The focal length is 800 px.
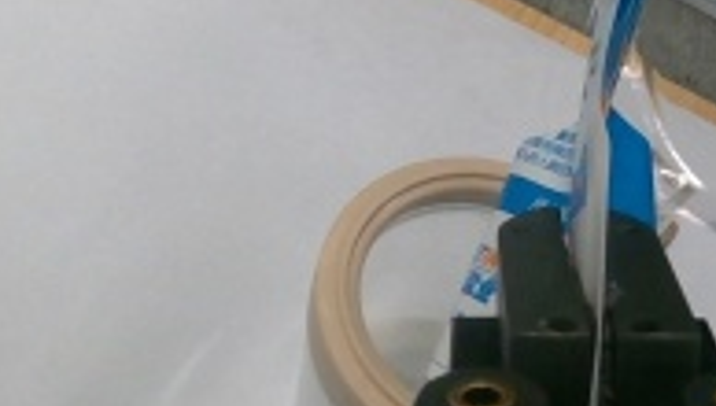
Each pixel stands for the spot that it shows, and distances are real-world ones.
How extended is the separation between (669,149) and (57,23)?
0.239 m

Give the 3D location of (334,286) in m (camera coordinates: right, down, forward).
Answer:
(-0.005, 0.018, 0.175)

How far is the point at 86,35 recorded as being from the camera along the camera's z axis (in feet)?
1.080

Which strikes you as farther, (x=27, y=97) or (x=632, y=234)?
(x=27, y=97)

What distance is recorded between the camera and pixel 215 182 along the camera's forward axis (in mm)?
299

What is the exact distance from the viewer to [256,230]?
11.41 inches

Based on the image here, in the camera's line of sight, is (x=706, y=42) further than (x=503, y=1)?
No

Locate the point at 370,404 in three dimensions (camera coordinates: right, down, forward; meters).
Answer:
(0.003, 0.041, 0.161)

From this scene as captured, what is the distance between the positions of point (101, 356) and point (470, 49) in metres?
0.197

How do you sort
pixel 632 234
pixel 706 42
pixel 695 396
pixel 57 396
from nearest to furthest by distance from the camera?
1. pixel 695 396
2. pixel 632 234
3. pixel 706 42
4. pixel 57 396

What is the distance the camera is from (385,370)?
0.165 meters

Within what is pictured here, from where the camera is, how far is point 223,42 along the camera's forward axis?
0.337 metres

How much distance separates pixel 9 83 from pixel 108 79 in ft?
0.104

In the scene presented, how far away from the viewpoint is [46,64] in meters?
0.319

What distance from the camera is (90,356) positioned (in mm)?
256

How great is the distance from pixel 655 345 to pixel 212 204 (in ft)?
0.750

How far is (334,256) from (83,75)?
0.572 ft

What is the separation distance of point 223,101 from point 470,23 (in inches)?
4.63

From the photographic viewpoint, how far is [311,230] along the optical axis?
0.292 meters

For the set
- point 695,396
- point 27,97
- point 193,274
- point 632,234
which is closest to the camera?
point 695,396

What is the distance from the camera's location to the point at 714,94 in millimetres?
176

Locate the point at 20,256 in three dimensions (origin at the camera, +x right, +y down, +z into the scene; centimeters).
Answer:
(-10.3, 1.8, 27.3)

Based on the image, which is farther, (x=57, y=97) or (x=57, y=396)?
(x=57, y=97)
